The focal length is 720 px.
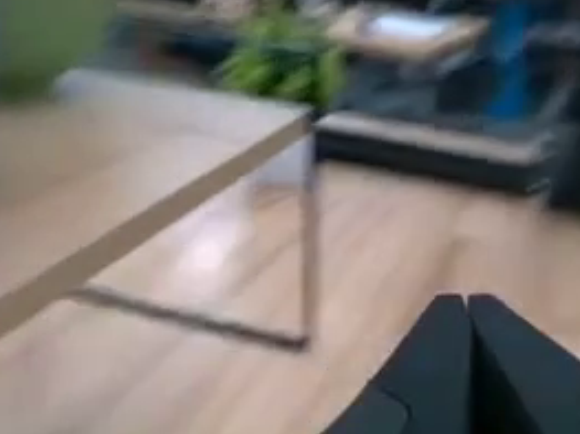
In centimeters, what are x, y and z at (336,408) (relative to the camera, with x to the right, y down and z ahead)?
(2.6, 10.5, 39.2)

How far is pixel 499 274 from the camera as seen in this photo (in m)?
0.541

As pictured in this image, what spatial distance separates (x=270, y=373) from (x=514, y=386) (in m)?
0.356

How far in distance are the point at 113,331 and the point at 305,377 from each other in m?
0.125

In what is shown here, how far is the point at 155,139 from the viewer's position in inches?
12.85

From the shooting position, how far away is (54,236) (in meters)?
0.237

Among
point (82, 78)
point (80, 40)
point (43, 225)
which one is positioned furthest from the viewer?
point (82, 78)

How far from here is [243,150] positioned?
0.322m

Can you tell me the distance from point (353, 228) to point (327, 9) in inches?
73.47

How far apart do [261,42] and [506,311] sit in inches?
23.20

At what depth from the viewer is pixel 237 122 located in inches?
13.99

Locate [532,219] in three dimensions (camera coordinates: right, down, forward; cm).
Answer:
(22.9, 0.2, 65.1)

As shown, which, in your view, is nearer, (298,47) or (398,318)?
(398,318)

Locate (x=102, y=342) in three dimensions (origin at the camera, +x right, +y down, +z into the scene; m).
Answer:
(-0.109, 0.074, 0.446)

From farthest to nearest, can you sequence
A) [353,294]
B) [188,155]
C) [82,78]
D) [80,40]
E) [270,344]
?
[353,294] → [270,344] → [82,78] → [80,40] → [188,155]

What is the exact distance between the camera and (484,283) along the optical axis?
52.9cm

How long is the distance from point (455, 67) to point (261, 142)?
2.366 meters

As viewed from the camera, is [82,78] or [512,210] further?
[512,210]

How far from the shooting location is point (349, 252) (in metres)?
0.571

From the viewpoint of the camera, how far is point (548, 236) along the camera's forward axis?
613mm

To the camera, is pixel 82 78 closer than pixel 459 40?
Yes

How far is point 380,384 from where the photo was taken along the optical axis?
75mm

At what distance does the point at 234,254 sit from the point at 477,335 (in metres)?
0.477
